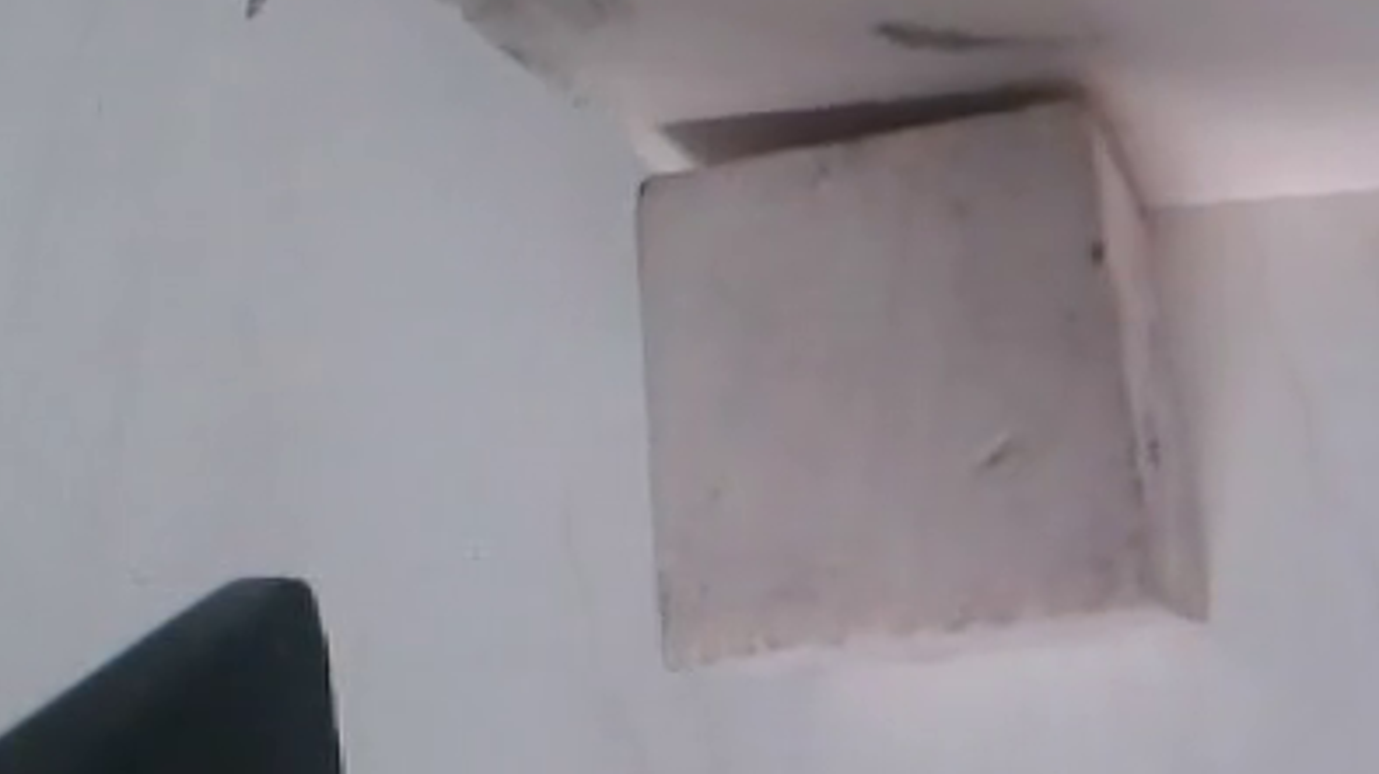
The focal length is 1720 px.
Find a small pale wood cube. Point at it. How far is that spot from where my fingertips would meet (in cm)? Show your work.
Where the fingertips would meet: pixel (955, 694), depth: about 12.0 cm
Small pale wood cube: pixel (911, 394), depth: about 13.5 cm
Forward = object depth - fingertip depth = 13.5 - 12.0 = 1.5 cm
Right of the fingertips: about -0.3 cm
Down from the fingertips: about -1.9 cm
Distance = sqrt(forward^2 + right^2 + down^2) = sqrt(1.5^2 + (-0.3)^2 + (-1.9)^2) = 2.4 cm
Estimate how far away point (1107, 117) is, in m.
0.147
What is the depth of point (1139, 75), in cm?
13.8
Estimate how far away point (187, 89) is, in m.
0.210
